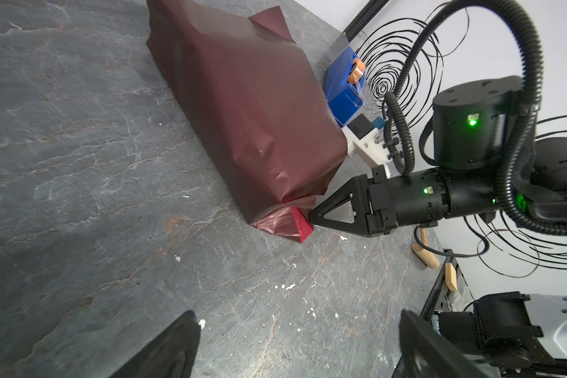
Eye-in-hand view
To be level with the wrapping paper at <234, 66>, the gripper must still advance one hundred sixty millimetres.
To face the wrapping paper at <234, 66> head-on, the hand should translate fifty-nine millimetres left and ninety-seven millimetres up.
